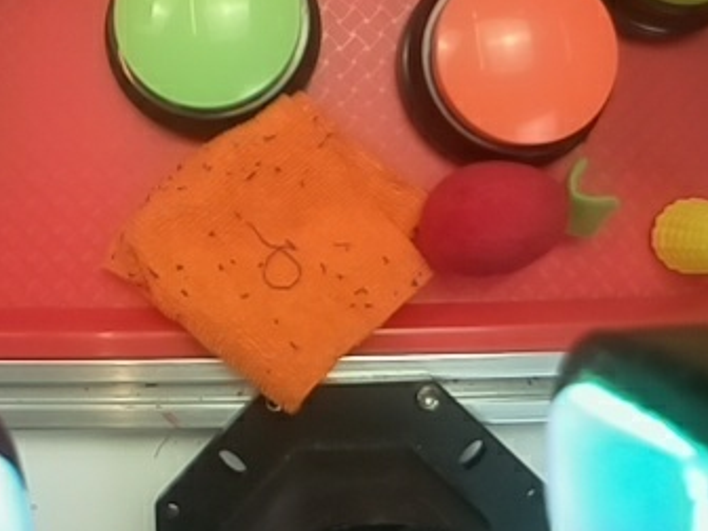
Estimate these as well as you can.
Depth of the surface at column 464, row 401 from the viewer?
1. 292 mm 2. 611 mm
1.
Depth of the surface at column 561, row 7 from the viewer?
1. 367 mm 2. 260 mm 3. 732 mm 4. 518 mm
2.
Depth of the surface at column 302, row 348 from the viewer?
1. 455 mm 2. 248 mm 3. 1531 mm 4. 835 mm
2.
Depth of the surface at column 679, row 108 from the viewer?
1. 187 mm 2. 306 mm
2.
Depth of the surface at column 173, row 523 from the viewer?
1. 269 mm 2. 425 mm
1.
